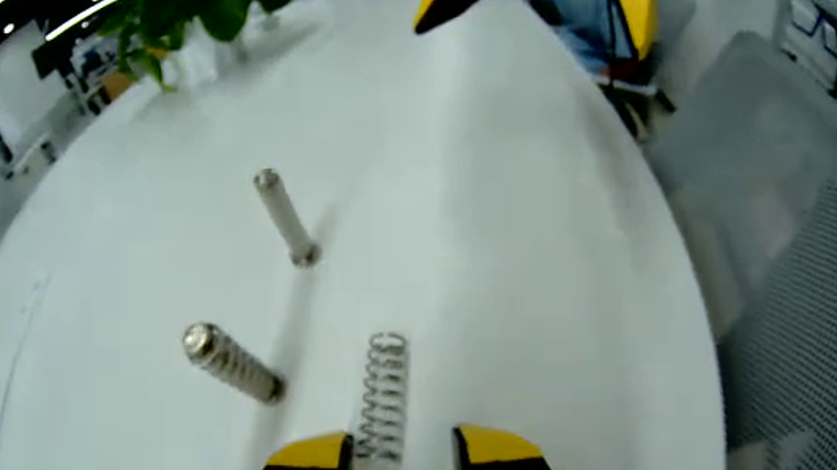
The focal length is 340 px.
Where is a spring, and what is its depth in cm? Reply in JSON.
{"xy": [380, 423], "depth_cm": 12.6}
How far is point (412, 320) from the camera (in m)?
0.150
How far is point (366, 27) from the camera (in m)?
0.457
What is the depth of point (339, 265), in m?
0.172
